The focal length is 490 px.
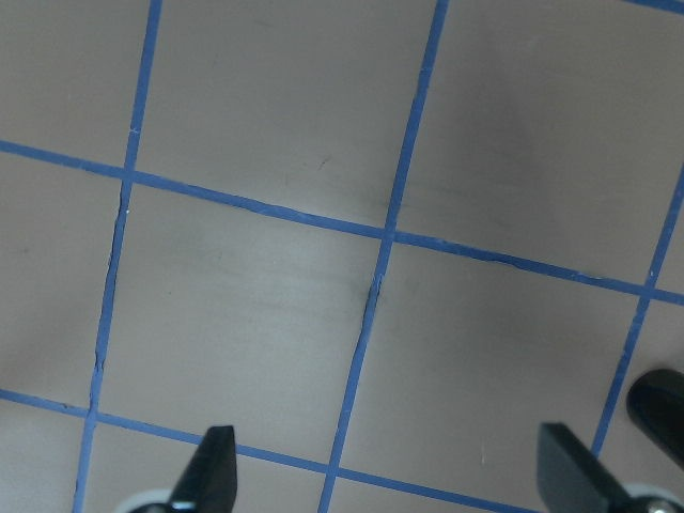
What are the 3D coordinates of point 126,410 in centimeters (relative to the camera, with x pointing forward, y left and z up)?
(48.1, 21.5, -15.2)

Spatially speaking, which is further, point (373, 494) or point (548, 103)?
point (373, 494)

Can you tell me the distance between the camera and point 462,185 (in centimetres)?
43.8

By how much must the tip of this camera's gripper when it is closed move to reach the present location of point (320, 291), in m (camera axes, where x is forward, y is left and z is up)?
(0.296, 0.036, 0.025)

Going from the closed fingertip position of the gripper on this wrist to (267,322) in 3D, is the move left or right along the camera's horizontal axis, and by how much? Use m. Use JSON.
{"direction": "left", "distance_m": 0.086}

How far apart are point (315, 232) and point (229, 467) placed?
1.053ft

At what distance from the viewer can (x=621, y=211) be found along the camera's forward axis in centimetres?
43.7

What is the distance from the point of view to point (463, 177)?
1.435 ft

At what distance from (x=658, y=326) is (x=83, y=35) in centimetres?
57.7

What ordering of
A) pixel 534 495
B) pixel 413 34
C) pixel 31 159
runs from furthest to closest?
1. pixel 534 495
2. pixel 31 159
3. pixel 413 34

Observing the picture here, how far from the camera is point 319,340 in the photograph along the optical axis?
0.464 m

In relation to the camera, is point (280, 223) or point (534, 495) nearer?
point (280, 223)

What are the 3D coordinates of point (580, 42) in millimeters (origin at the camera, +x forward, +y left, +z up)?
(417, -198, 181)

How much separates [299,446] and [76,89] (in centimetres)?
38.8

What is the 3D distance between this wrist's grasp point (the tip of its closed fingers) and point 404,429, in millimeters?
335

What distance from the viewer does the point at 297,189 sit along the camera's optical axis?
444 mm

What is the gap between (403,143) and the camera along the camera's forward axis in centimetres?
43.5

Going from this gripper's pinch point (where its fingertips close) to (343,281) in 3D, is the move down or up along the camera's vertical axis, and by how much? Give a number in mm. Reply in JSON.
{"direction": "up", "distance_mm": 34}

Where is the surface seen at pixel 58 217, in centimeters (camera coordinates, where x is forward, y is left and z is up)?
(45.5, 26.6, 3.5)

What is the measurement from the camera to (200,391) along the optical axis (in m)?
0.475

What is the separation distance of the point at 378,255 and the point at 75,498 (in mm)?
394

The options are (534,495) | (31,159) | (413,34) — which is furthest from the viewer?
(534,495)

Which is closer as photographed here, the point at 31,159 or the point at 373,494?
the point at 31,159

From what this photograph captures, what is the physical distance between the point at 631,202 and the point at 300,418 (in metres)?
0.361

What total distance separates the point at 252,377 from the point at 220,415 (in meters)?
0.050

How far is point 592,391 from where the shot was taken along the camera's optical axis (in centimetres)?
46.4

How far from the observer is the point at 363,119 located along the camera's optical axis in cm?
43.3
